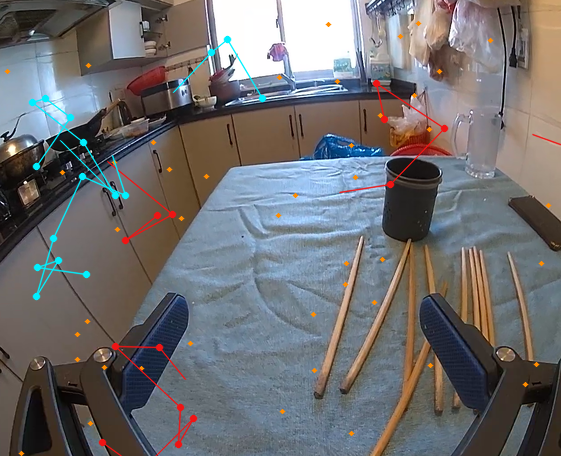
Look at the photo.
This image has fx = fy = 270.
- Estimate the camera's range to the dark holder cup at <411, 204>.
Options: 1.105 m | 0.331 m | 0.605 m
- 0.331 m
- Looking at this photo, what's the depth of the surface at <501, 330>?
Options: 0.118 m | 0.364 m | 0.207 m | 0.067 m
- 0.207 m
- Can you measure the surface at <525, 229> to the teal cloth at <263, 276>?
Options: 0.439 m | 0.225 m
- 0.439 m
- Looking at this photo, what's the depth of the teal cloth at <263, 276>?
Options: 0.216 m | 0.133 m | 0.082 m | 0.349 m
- 0.349 m
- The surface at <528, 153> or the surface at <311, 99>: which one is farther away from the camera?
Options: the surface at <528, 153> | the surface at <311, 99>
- the surface at <311, 99>
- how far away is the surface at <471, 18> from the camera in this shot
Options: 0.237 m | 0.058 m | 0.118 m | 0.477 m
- 0.477 m
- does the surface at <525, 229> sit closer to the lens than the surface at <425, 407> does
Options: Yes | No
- No
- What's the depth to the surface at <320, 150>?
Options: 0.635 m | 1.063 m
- 1.063 m
